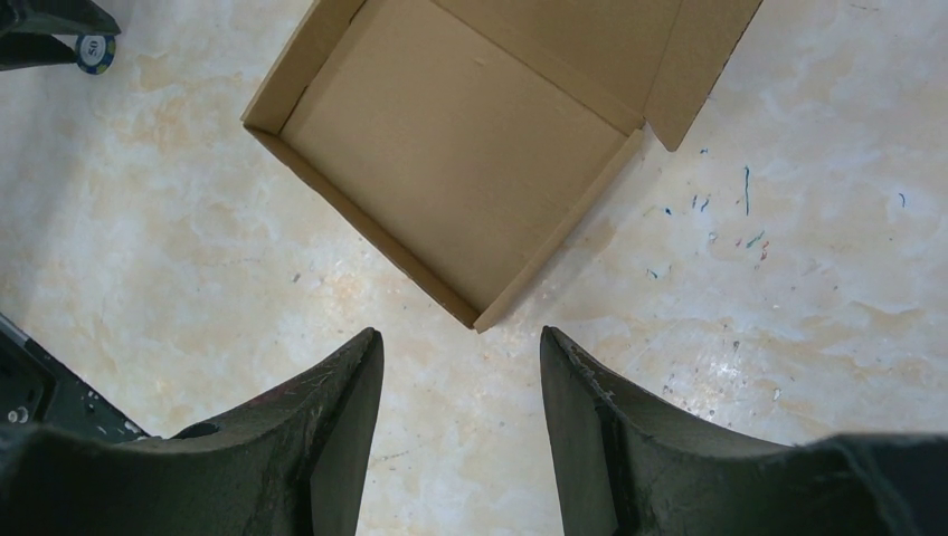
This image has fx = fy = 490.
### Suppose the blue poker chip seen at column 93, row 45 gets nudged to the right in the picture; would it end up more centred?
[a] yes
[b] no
a

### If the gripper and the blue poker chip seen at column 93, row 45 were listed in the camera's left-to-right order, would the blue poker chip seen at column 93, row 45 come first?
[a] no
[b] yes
b

